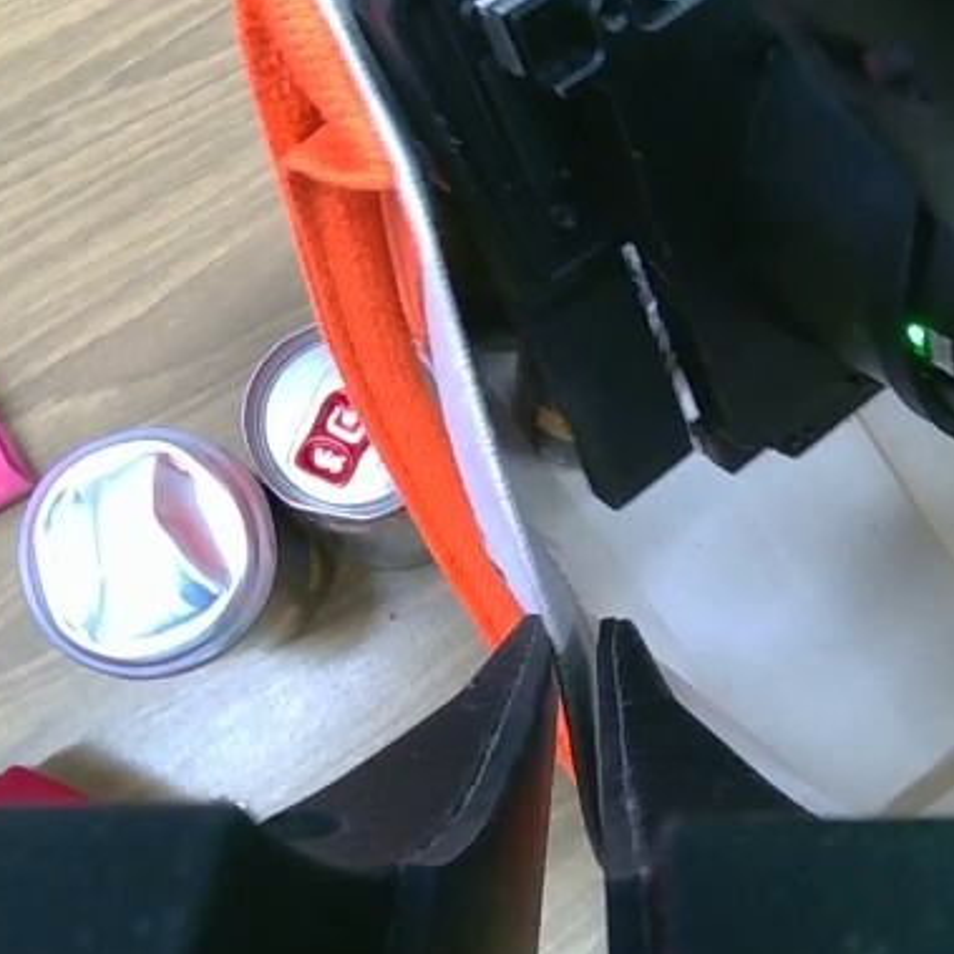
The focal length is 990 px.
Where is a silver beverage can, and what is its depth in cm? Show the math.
Pixel: (162, 560)
Endpoints: (128, 433), (205, 663)
Span in the image = √((205 - 128)² + (663 - 433)²) = 243 px
Real span ≈ 5.5 cm
Distance from the camera = focal length × real span / span in the image = 990 × 5.5 / 243 = 22.4 cm
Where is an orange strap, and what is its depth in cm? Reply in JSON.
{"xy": [336, 174], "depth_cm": 14.4}
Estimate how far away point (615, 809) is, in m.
0.080
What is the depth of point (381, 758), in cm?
9.1
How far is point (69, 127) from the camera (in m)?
0.375
